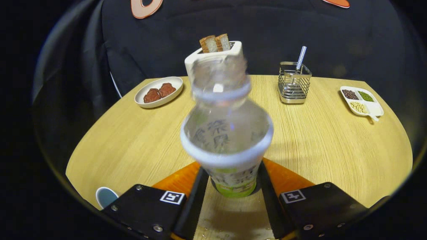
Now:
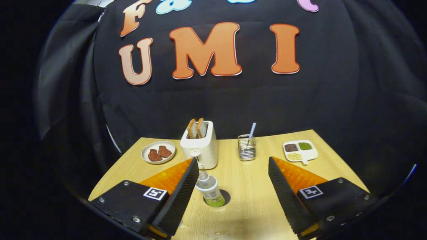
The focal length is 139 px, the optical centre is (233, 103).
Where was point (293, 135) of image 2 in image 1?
[345, 82]
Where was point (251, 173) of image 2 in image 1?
[298, 123]
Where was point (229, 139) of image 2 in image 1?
[264, 75]
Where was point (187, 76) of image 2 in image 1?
out of view
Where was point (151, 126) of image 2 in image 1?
[161, 64]
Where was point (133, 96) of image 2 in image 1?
[141, 31]
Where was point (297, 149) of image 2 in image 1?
[357, 98]
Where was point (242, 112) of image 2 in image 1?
[283, 38]
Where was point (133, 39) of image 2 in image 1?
out of view
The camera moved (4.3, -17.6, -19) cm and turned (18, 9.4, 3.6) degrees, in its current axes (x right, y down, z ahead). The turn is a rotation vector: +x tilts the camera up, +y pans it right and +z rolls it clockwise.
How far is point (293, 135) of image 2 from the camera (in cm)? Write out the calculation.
Same point in image 1: (345, 82)
Lens distortion: too large to triangulate
Depth ~ 69.1 cm
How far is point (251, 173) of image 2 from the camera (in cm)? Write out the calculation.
Same point in image 1: (298, 123)
Lens distortion: too large to triangulate
Depth ~ 47.0 cm
